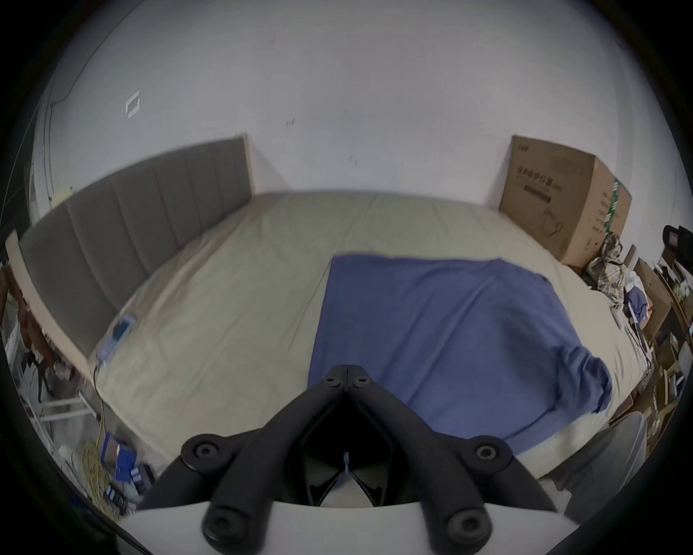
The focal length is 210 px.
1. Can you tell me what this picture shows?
A wide-angle view from above a black gripper shows a blue cloth spread on a bed with a pale cover and a gray headboard, with a box against the wall and clutter on both sides.
2. Could you estimate how far the spot at pixel column 258, row 340 is from the camera? I need it in inches.
12.1 in
3. what is distance of the point at column 442, row 331 to the camera
I need it in inches.
12.8 in
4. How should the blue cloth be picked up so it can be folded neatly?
Grip it by the corners
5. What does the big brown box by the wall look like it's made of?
Cardboard
